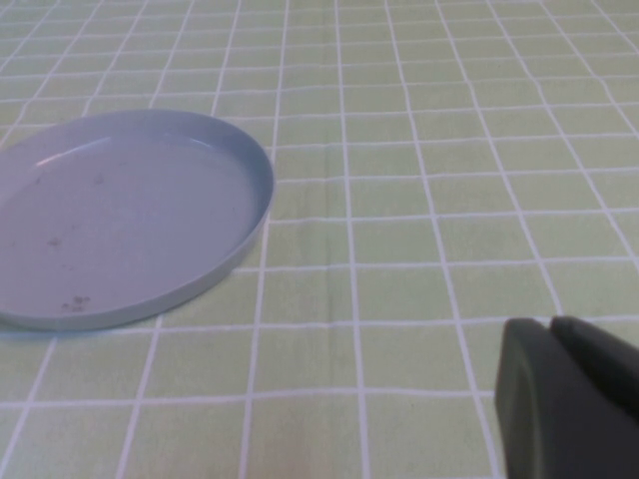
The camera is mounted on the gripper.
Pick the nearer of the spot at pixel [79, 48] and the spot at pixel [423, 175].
The spot at pixel [423, 175] is closer.

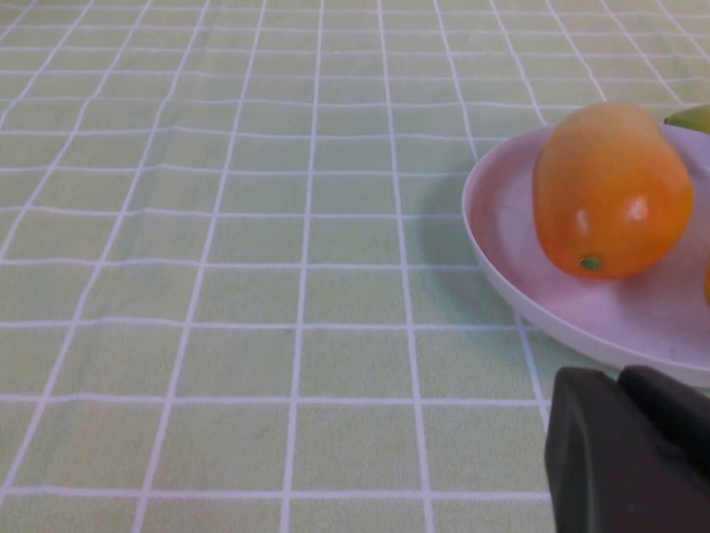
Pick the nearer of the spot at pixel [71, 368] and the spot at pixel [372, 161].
The spot at pixel [71, 368] is closer.

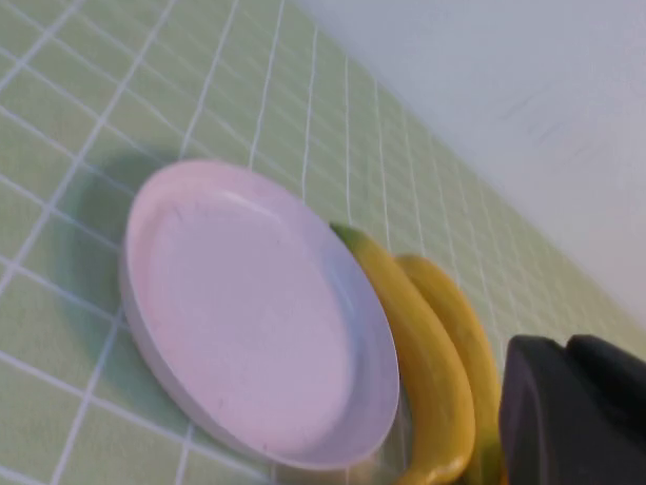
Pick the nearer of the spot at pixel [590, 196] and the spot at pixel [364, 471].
The spot at pixel [364, 471] is closer.

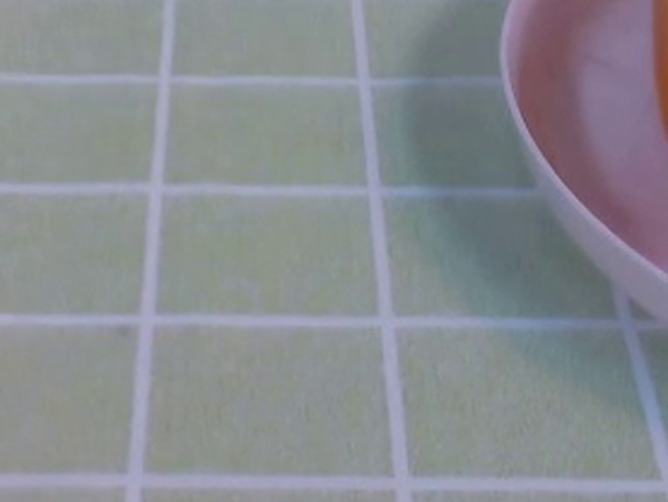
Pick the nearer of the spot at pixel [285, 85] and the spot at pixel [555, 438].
The spot at pixel [555, 438] is closer.

